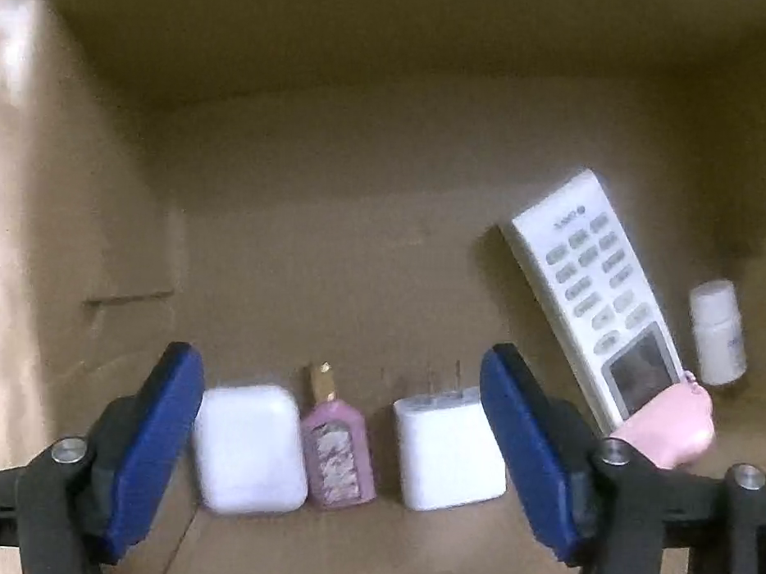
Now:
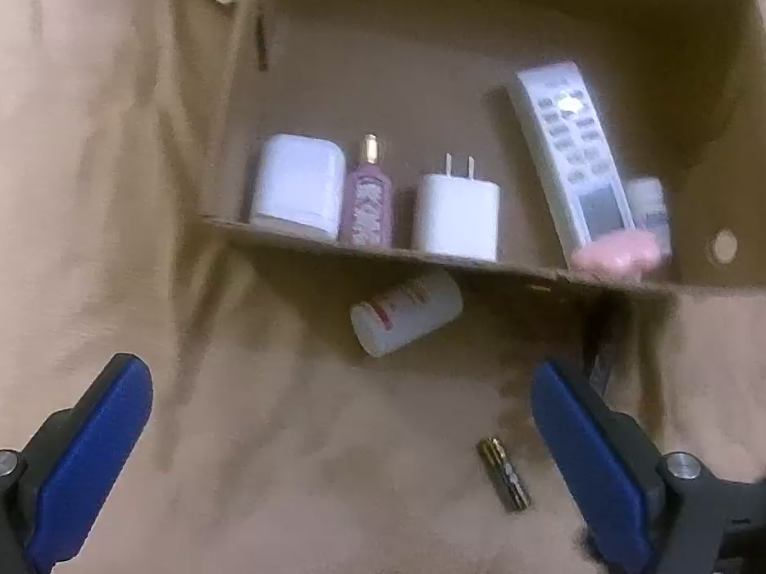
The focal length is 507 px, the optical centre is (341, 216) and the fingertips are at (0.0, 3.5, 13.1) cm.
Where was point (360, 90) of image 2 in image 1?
[298, 293]
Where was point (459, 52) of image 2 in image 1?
[425, 190]
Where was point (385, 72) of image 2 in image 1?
[326, 254]
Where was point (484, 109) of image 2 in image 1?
[474, 268]
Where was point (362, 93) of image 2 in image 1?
[301, 296]
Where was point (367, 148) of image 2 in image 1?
[321, 383]
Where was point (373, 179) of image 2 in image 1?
[335, 425]
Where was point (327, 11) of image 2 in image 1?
[229, 181]
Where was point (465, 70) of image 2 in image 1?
[440, 218]
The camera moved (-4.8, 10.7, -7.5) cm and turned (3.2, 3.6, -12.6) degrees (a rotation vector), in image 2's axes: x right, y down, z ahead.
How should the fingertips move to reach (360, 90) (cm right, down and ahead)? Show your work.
In image 1: (298, 293)
Lens distortion: small
Without the rotation = (298, 293) rotated by (-3.2, -3.6, 12.6) degrees = (246, 308)
Parallax in y = 308 − 90 = 218 px
Pixels from centre = 308 − 216 = 92 px
Depth = (focal length × move down − pixels from centre × move ahead) / parallax = (507 × 10.7 − 92 × (-7.5)) / 218 = (5424.9 − (-690)) / 218 = 6114.9 / 218 = 28.0 cm
Right of the camera ≈ 1.1 cm
Down from the camera ≈ -7.1 cm
From the fingertips = (right, down, depth) − fingertips = (1.1, -7.1, 28.0) − (0.0, 3.5, 13.1) = (1.1, -10.6, 14.9) cm
Between the fingers? no
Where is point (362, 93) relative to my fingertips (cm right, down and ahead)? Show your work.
In image 1: (301, 296)
Lens distortion: small
Without the rotation = (301, 296) rotated by (-3.2, -3.6, 12.6) degrees = (248, 311)
Parallax in y = 311 − 93 = 218 px
Pixels from centre = 311 − 216 = 95 px
Depth = (focal length × move down − pixels from centre × move ahead) / parallax = (507 × 10.7 − 95 × (-7.5)) / 218 = (5424.9 − (-712.5)) / 218 = 6137.4 / 218 = 28.2 cm
Right of the camera ≈ 1.1 cm
Down from the camera ≈ -7.0 cm
From the fingertips = (right, down, depth) − fingertips = (1.1, -7.0, 28.2) − (0.0, 3.5, 13.1) = (1.1, -10.5, 15.1) cm
Between the fingers? no
